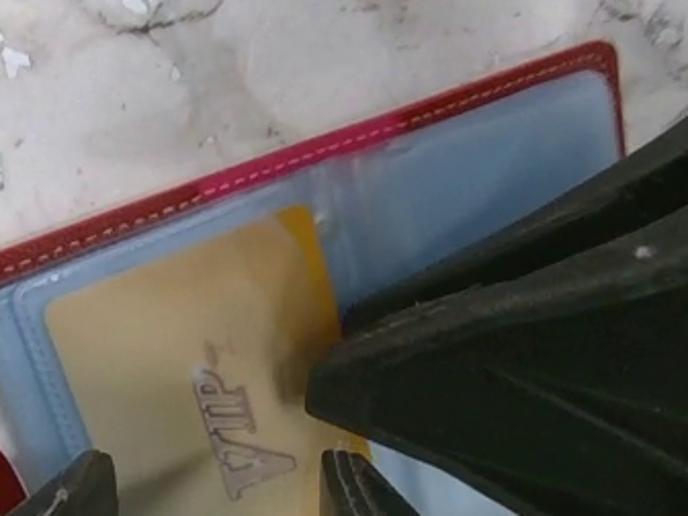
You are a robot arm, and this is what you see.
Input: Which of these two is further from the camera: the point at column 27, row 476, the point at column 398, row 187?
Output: point at column 398, row 187
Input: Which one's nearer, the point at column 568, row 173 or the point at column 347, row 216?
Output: point at column 347, row 216
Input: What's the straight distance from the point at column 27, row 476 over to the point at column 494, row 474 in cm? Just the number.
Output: 8.3
